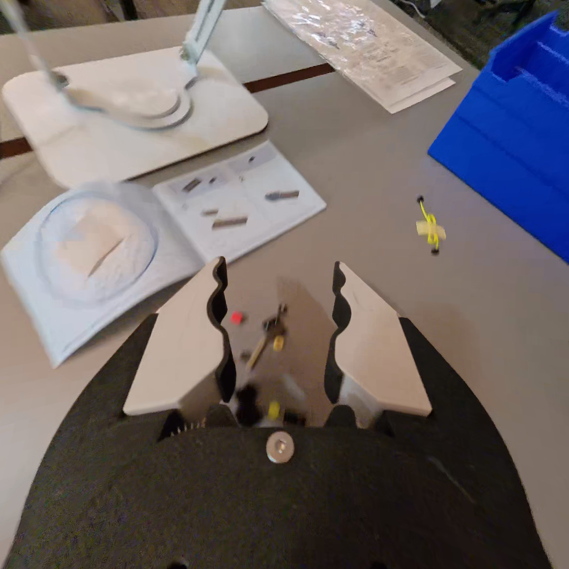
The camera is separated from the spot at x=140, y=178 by 227 millimetres.
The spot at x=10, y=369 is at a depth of 156 millimetres.
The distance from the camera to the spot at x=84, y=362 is 165 millimetres.
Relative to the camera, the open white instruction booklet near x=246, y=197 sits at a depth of 239 millimetres.
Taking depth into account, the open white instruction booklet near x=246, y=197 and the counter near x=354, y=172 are 134 millimetres apart.
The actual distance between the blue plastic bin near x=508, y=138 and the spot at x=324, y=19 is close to 371 millimetres.
